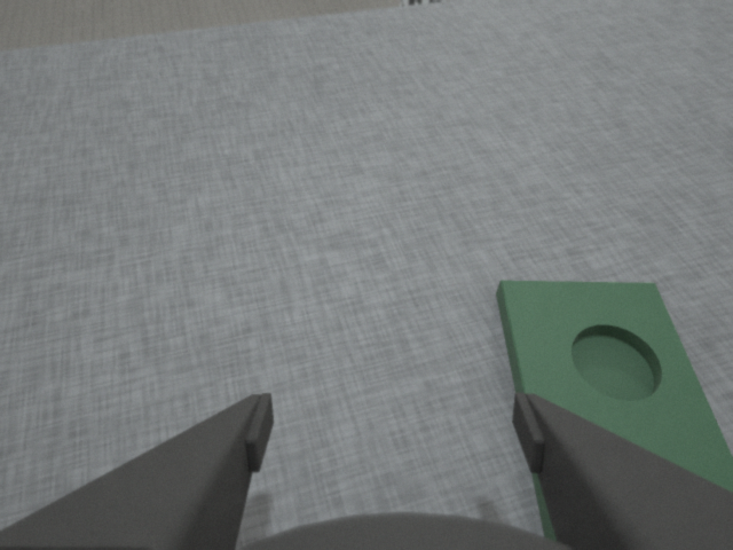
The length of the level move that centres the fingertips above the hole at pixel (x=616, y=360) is 90 mm.
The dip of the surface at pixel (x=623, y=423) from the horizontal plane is 0 degrees.
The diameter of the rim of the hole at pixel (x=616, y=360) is 31 mm.
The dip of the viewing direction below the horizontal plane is 50 degrees.
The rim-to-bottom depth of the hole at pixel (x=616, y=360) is 7 mm.
